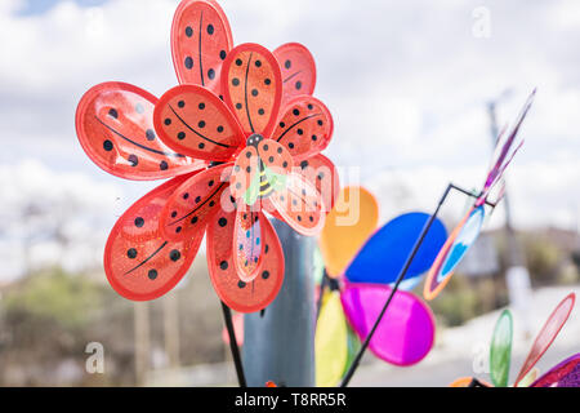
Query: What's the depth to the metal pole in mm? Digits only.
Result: 734
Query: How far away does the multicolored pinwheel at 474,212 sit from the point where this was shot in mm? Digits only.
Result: 786
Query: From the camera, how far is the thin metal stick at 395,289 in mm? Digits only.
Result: 732
